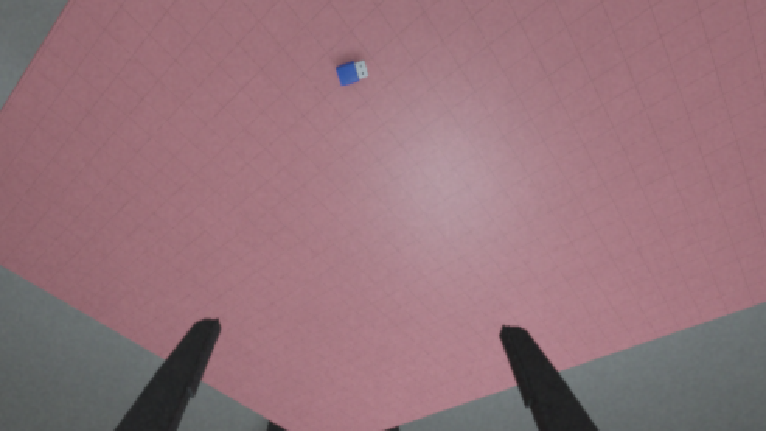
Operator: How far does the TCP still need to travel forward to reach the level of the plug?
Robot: 273 mm
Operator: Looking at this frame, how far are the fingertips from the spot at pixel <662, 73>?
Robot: 385 mm
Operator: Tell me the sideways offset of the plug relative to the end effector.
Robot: left 10 mm
